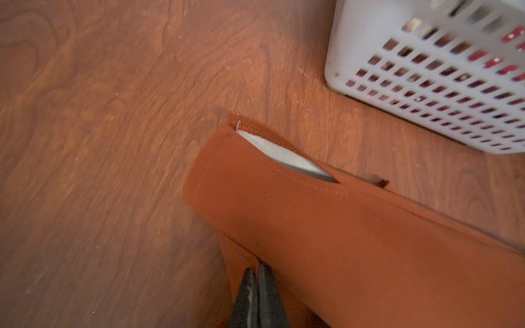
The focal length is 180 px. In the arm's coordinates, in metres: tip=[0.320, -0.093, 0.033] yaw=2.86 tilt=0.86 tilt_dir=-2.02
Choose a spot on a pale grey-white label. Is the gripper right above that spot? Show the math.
Pale grey-white label: pixel (281, 156)
Going straight down, the gripper lands at: (251, 267)
Error right in the image ≈ 0.020 m
Error up in the image ≈ 0.071 m
Image right, in the arm's axes = (cos(yaw), sin(yaw)) = (cos(2.86), sin(2.86)) = (-0.961, 0.278)
Image up, in the arm's axes = (-sin(yaw), cos(yaw)) = (-0.278, -0.961)
Move = error right · image right + error up · image up = 0.020 · (-0.961, 0.278) + 0.071 · (-0.278, -0.961) = (-0.039, -0.063) m
Target = tip + move = (0.320, -0.093) + (-0.039, -0.063) = (0.281, -0.156) m
Length of the move = √((-0.039)² + (-0.063)²) = 0.074 m
Lined up (within 0.02 m)? 0.074 ≥ 0.02, so no
